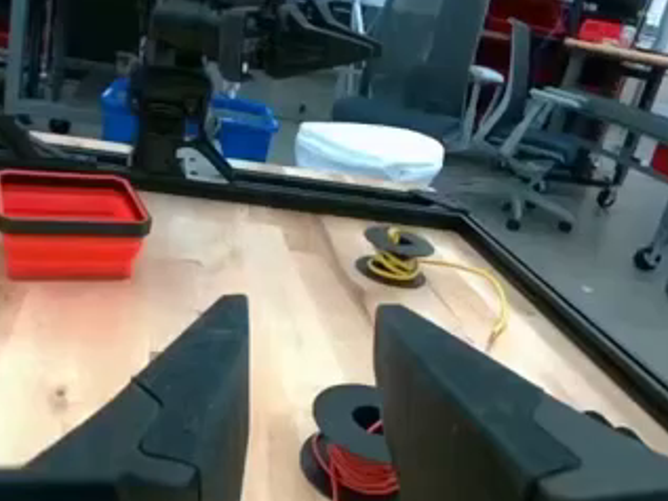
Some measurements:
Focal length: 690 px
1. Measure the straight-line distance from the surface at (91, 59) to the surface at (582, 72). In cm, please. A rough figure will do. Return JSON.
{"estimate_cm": 275}
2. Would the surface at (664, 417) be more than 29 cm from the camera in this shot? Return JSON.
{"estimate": true}
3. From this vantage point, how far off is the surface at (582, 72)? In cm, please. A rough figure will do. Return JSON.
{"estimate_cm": 405}
